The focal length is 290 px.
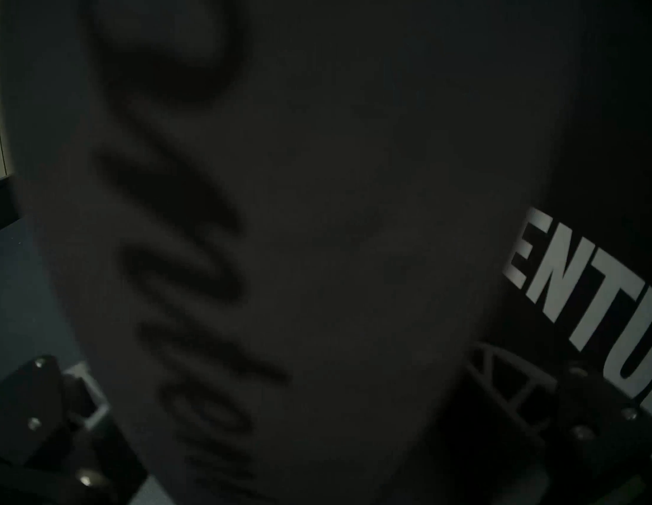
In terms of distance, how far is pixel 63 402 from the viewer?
53 mm

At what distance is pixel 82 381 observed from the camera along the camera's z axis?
0.06m

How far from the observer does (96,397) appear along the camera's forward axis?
59 mm

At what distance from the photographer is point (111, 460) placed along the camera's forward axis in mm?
55

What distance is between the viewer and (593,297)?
0.09 meters

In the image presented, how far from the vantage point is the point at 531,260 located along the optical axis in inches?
4.24

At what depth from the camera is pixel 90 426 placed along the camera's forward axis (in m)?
0.06

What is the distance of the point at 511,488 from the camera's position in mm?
51
